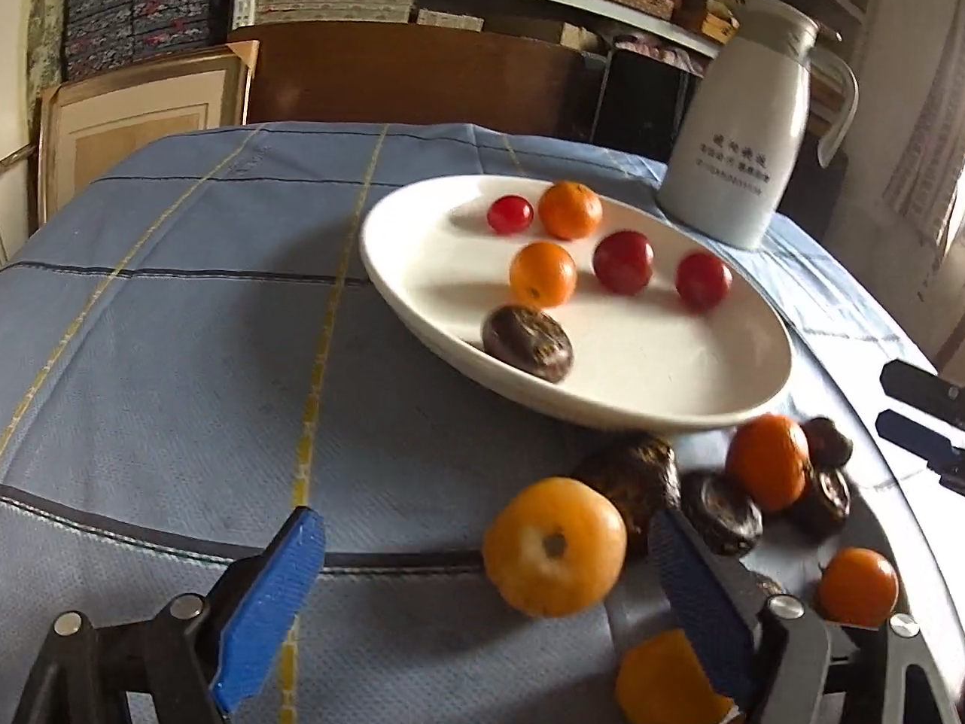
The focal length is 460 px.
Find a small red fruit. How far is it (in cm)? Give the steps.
Pixel: (511, 213)
Edge pixels: (487, 214), (533, 214)
Span in the image = 533 - 487 = 46 px
True span: about 3.1 cm
Depth = focal length * true span / span in the image = 460 * 3.1 / 46 = 31.0 cm
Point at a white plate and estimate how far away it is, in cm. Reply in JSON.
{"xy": [652, 366], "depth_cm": 23.5}
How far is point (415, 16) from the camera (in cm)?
87.2
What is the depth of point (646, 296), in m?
0.289
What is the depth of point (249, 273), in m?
0.242
